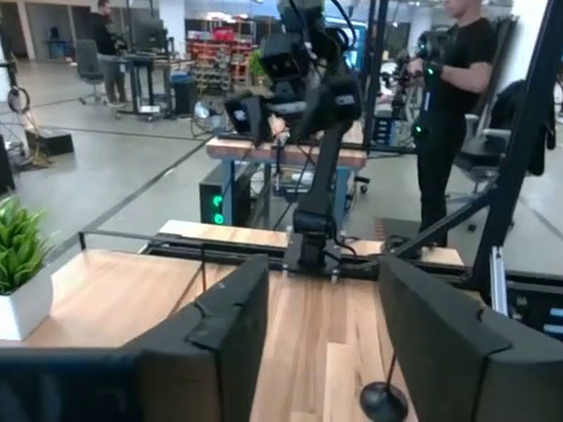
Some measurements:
<question>in the picture how much farther away the person at pixel 450,95 is than the point at 123,310</question>
<answer>1.37 metres</answer>
<question>How far away from the viewer does the point at 94,151 sit?</question>
<answer>4.78 metres</answer>
<question>Straight-line distance, the point at 94,151 to the person at pixel 450,95?</question>
<answer>4.30 metres</answer>
